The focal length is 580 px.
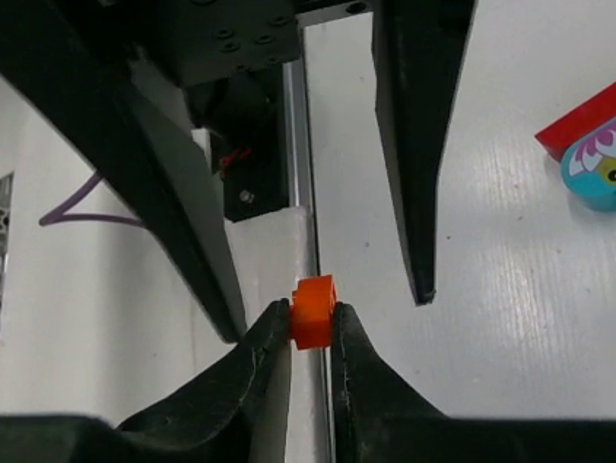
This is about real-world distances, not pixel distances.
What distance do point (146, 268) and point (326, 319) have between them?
50.5 centimetres

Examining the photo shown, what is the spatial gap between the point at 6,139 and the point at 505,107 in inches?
30.32

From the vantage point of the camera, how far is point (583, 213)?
35.0cm

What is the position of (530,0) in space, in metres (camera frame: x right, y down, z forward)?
(0.160, -0.165, 0.406)

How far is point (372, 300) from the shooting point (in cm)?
42.8

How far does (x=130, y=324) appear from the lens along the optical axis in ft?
1.99

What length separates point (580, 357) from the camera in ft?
1.09

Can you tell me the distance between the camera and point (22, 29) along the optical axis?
98 millimetres

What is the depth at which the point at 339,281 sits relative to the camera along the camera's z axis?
0.45 meters

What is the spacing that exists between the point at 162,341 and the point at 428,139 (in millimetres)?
496

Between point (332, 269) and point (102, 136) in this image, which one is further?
point (332, 269)

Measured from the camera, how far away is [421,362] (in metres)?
0.39

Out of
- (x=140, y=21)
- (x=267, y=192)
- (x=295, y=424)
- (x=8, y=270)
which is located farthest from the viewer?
(x=8, y=270)

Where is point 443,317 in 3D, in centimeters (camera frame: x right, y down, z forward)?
(9.3, 6.0, 39.1)

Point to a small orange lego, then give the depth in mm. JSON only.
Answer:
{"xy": [316, 300], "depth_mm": 147}

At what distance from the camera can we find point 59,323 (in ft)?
2.25

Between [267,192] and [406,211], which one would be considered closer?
[406,211]

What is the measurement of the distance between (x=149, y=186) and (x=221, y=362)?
45 mm
